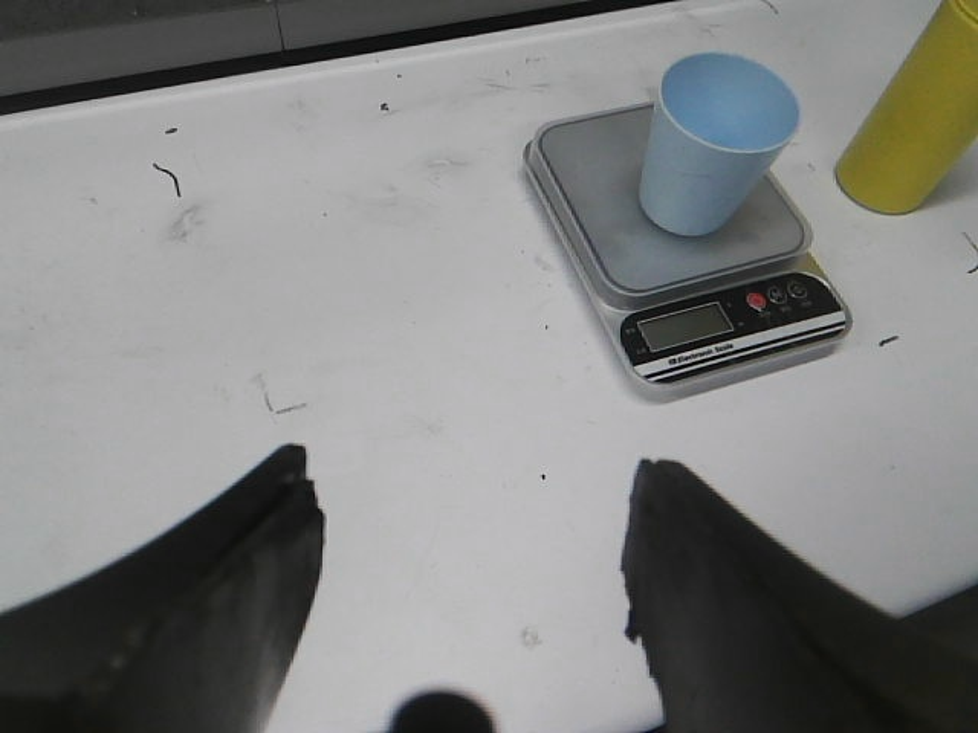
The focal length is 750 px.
Query: Which side of the photo is the cup not on, left or right?
Result: left
Query: Which way does the cup travel if it's shoved outward, away from the photo's middle, left or right?
Result: right
